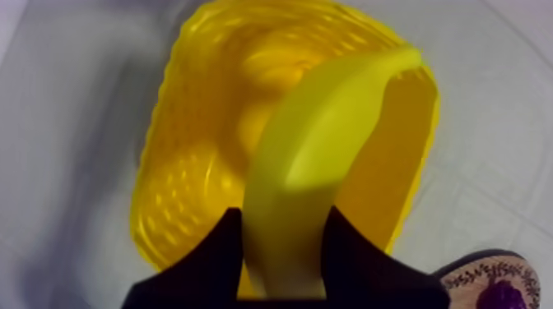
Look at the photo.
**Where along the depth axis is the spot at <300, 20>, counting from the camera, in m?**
0.261 metres.

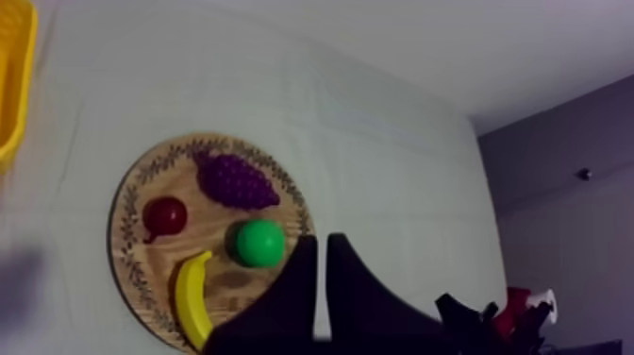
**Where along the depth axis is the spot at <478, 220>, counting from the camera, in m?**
1.093 metres.

